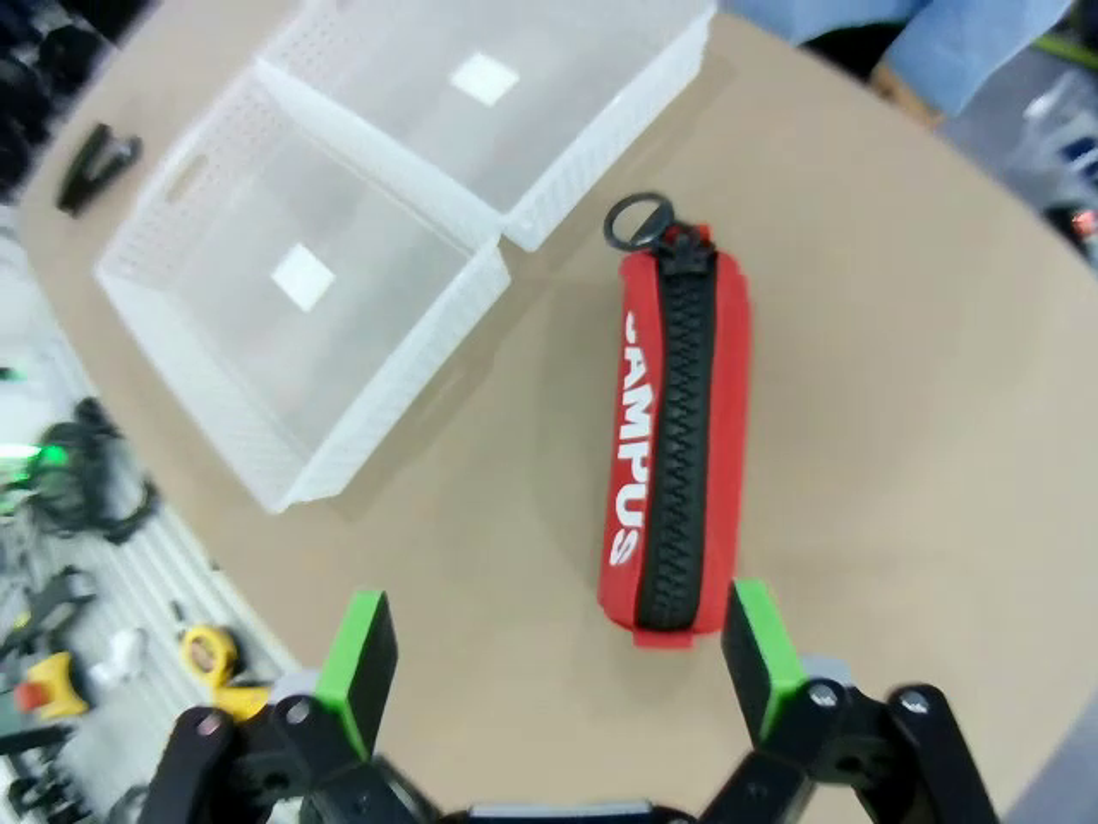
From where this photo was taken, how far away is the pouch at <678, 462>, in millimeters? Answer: 273 mm
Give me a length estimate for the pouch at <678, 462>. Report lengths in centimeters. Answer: 22.0 cm
